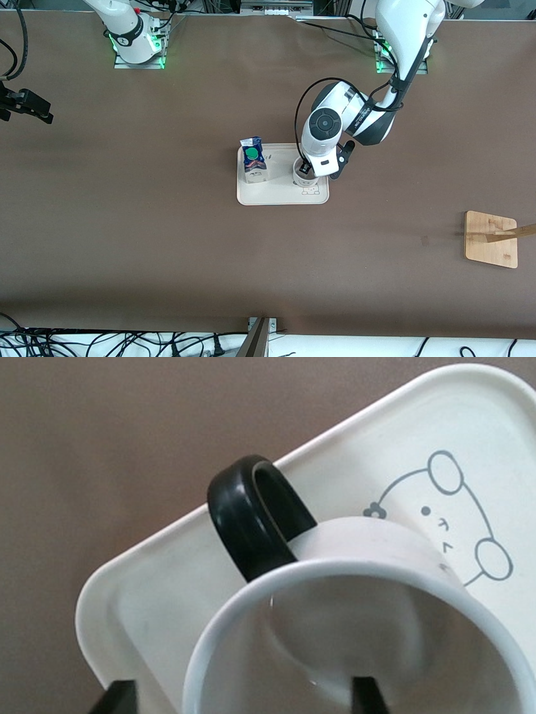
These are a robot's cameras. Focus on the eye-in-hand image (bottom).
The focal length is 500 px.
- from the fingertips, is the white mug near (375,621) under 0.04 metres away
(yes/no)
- no
